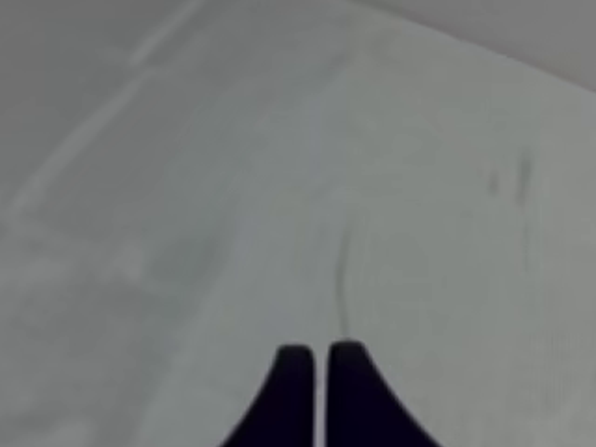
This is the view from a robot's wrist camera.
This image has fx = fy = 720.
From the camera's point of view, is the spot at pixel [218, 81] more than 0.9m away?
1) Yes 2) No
2) No
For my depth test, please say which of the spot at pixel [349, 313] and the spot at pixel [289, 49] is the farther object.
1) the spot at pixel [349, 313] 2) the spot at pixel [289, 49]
2) the spot at pixel [289, 49]
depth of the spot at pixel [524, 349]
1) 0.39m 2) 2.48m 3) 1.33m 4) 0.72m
1) 0.39m
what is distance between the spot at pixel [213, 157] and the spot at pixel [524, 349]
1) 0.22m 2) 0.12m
1) 0.22m
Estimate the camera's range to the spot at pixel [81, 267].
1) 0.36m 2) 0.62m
1) 0.36m
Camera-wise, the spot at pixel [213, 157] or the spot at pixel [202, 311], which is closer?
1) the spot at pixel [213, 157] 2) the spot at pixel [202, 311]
2) the spot at pixel [202, 311]
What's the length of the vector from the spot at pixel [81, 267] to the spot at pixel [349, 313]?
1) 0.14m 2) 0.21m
1) 0.14m
